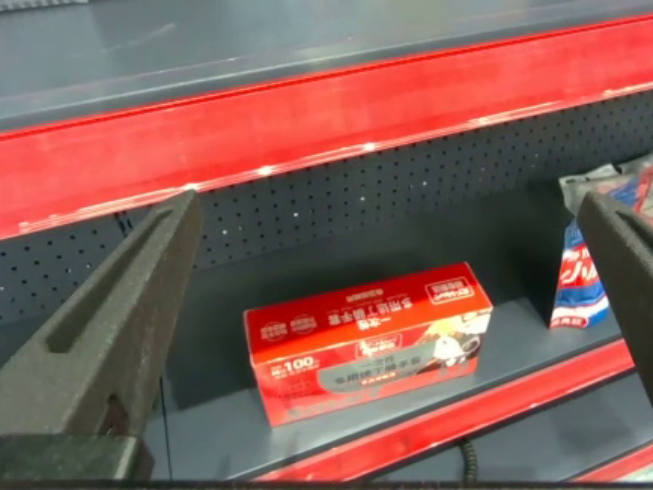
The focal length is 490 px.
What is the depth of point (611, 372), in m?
0.611
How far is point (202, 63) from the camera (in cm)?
21.2
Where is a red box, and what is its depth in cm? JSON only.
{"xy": [369, 343], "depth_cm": 46.4}
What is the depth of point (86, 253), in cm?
60.1
